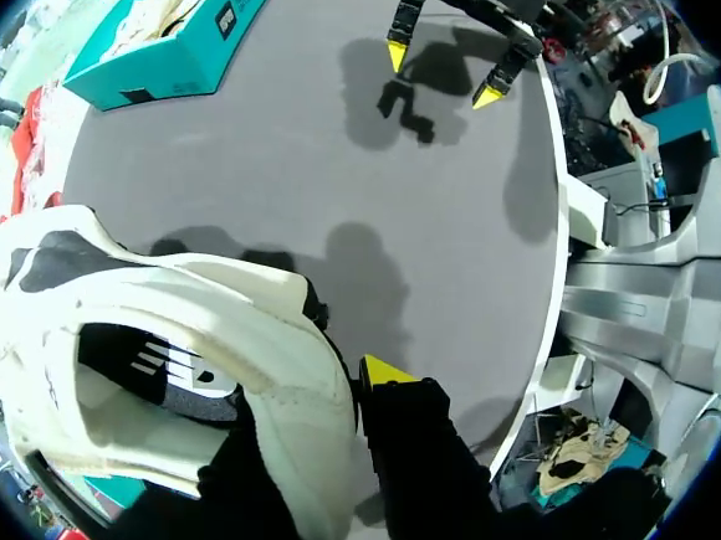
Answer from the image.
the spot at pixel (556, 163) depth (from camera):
37.6 cm
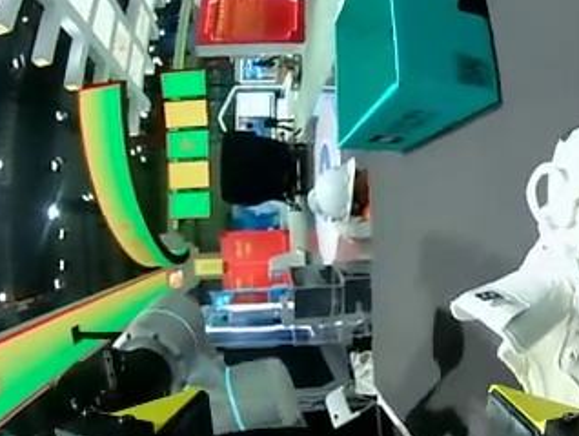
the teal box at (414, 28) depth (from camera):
40.6 cm
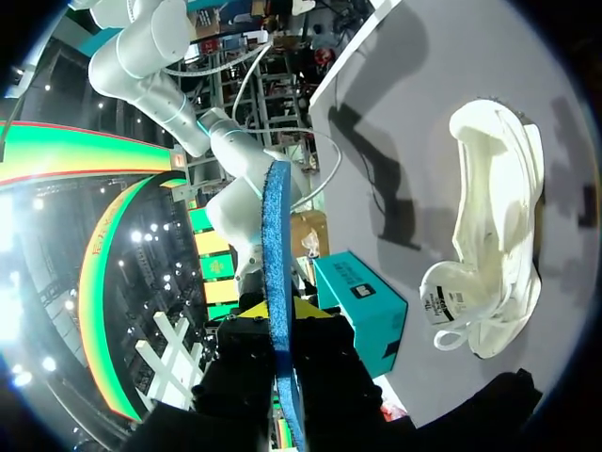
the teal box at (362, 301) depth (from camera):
42.7 cm
